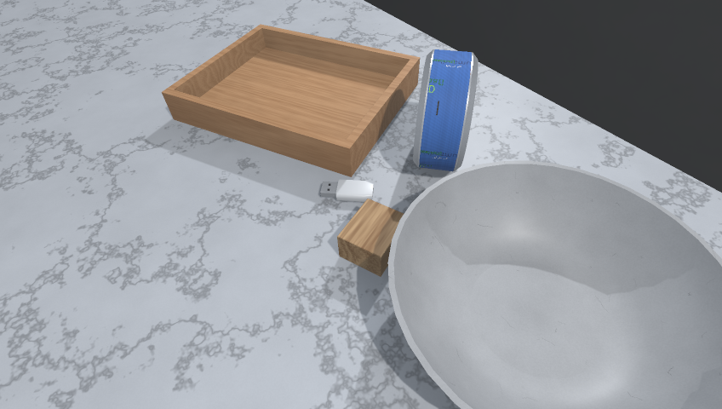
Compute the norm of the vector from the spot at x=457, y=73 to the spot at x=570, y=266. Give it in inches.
6
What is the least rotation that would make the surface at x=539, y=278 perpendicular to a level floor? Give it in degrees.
90
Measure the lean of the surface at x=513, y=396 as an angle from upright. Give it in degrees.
56
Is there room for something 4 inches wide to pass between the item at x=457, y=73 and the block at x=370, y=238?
No
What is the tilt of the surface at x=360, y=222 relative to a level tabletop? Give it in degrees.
0
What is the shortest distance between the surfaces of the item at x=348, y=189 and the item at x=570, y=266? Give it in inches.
2
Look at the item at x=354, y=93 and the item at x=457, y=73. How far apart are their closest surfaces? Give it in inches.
1
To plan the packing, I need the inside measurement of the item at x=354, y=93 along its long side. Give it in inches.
7
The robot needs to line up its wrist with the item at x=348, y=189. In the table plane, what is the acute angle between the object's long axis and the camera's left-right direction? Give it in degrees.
6
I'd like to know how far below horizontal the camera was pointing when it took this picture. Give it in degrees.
48
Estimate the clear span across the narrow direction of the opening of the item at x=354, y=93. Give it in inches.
5
